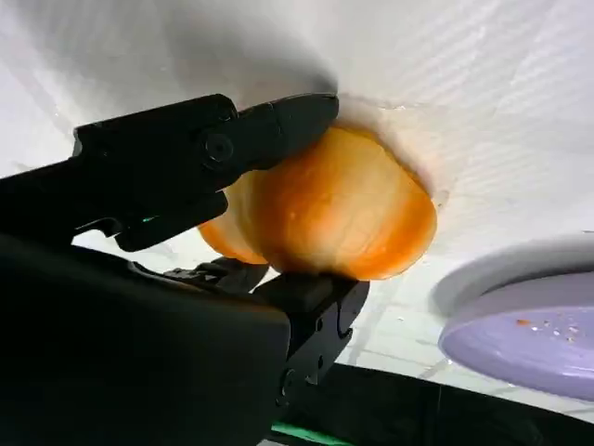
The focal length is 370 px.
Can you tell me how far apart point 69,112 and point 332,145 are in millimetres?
130

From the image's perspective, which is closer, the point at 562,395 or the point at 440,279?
the point at 440,279

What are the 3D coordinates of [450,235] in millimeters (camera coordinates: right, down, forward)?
(71, 4, 169)

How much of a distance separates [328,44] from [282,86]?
0.023 metres

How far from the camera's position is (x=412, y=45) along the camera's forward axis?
3.89 inches

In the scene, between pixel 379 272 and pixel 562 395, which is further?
pixel 562 395

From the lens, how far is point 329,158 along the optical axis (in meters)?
0.106

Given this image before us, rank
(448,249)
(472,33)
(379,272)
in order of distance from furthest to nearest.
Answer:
(448,249) > (379,272) > (472,33)

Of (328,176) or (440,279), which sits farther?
(440,279)

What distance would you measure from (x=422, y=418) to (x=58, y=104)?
2.638 ft

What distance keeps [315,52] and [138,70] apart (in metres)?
0.067

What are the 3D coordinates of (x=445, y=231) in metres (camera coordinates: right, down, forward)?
(0.068, 0.002, 0.167)

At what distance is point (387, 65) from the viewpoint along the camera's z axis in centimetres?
10.6

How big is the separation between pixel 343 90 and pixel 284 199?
0.041 m

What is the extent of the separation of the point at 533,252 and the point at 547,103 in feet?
0.279

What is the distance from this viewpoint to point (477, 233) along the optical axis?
16.2 cm

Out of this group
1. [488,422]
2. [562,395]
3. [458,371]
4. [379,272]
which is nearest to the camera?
[379,272]

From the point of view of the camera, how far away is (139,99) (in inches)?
5.68

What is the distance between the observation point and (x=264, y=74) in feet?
0.391

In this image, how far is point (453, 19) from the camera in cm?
9.1

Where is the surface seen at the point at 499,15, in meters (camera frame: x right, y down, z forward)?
(0.049, -0.051, 0.087)

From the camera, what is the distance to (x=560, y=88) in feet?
0.321

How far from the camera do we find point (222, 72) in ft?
0.403
